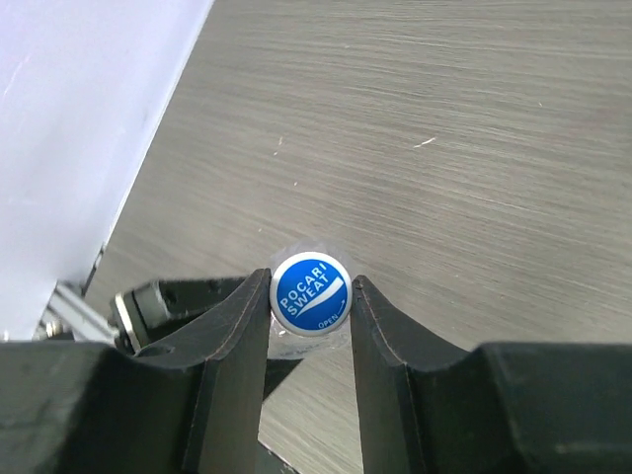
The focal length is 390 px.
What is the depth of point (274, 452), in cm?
41.5
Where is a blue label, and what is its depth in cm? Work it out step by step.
Pixel: (312, 288)
Endpoints: (276, 295), (347, 295)
Size in the image = 347 − 276 = 71 px
Real size ≈ 2.4 cm
Depth = focal length × real size / size in the image = 390 × 2.4 / 71 = 13.2 cm
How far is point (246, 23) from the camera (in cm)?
57.8
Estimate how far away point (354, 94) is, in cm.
46.7
